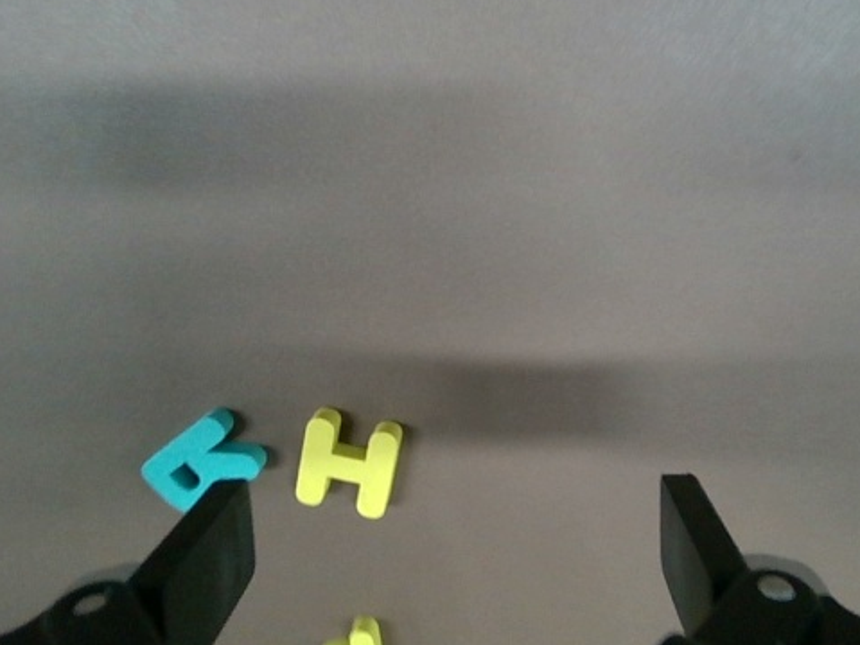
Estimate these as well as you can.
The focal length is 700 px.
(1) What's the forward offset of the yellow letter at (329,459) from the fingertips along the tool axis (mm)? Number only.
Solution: 56
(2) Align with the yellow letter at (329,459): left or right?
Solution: left
